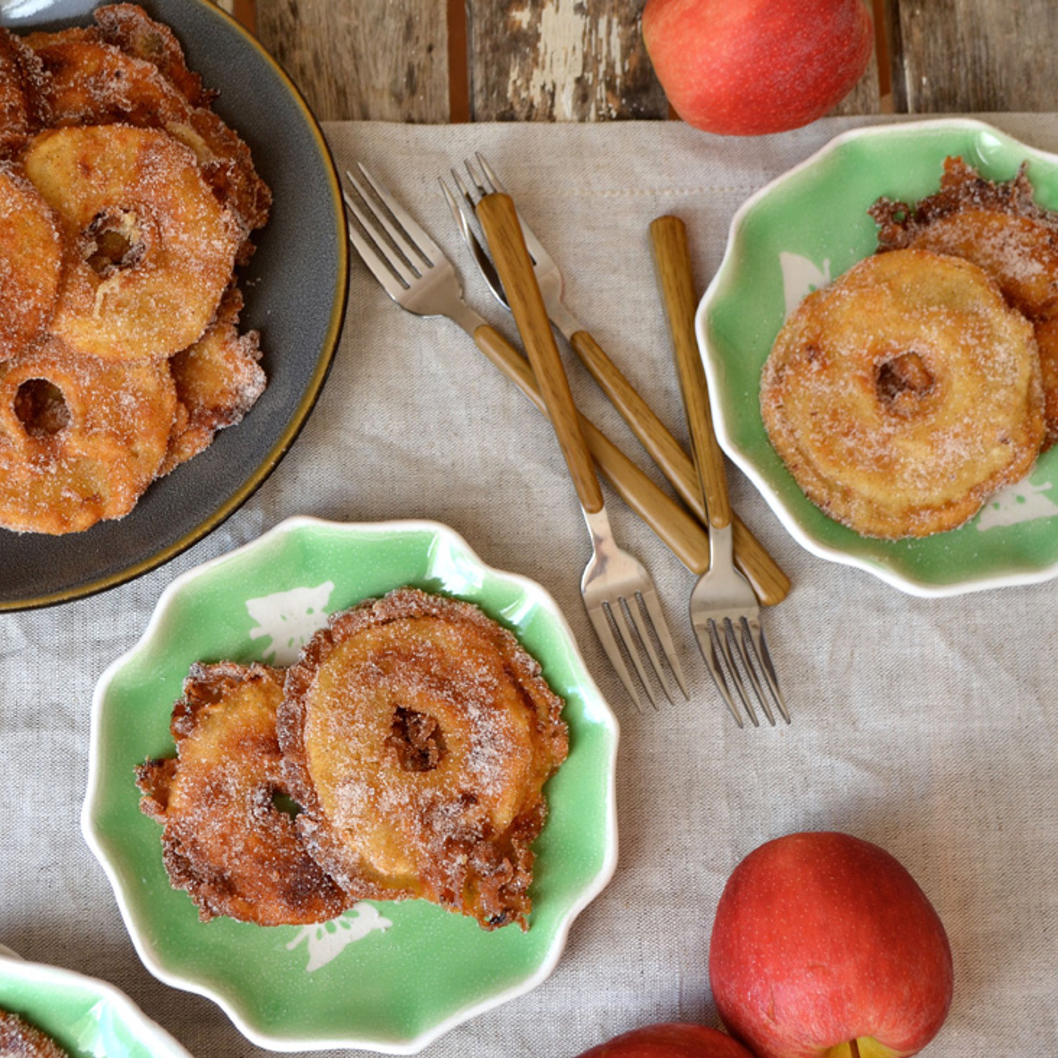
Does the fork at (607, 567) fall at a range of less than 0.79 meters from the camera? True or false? True
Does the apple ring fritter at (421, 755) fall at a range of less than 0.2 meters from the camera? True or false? False
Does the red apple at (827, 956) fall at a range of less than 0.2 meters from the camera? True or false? False
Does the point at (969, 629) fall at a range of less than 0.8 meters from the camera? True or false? True
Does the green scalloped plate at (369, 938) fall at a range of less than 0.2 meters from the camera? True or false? False
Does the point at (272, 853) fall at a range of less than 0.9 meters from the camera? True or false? True
